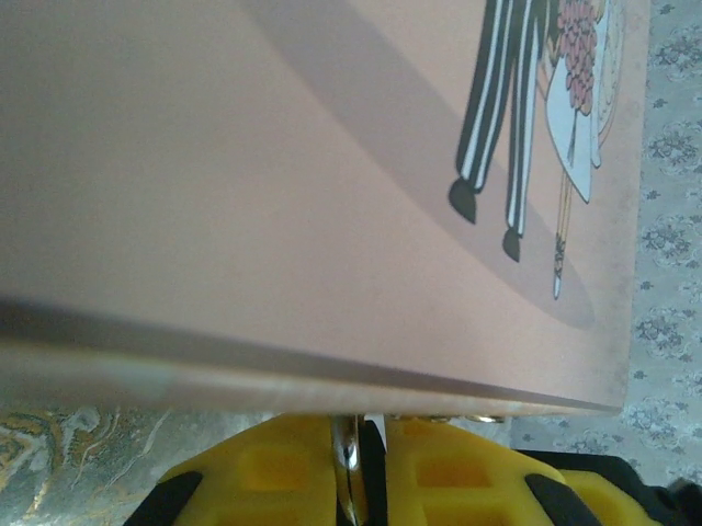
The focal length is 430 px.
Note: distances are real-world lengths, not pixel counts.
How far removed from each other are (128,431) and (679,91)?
0.672 metres

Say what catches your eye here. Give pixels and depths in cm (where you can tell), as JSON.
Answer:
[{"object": "lid", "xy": [219, 164]}, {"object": "thin silvery strip", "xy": [349, 466], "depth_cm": 6.4}]

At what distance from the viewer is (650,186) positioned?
544 mm

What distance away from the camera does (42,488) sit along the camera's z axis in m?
0.098

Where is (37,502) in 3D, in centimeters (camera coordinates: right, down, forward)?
(-7.3, 5.5, 9.8)

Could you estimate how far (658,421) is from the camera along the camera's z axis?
540mm

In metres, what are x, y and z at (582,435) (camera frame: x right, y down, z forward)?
(0.310, 0.236, 0.583)

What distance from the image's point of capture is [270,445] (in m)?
0.070

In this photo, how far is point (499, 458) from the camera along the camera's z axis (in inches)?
2.57

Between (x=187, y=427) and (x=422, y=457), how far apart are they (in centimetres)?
9.1

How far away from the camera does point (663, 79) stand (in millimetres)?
536

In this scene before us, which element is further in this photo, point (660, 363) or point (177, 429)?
point (660, 363)

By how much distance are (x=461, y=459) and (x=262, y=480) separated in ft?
0.101

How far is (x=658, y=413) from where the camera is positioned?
0.540 meters

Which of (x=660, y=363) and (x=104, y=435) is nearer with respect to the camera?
(x=104, y=435)

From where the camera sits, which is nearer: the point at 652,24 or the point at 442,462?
the point at 442,462

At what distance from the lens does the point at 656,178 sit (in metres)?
0.542
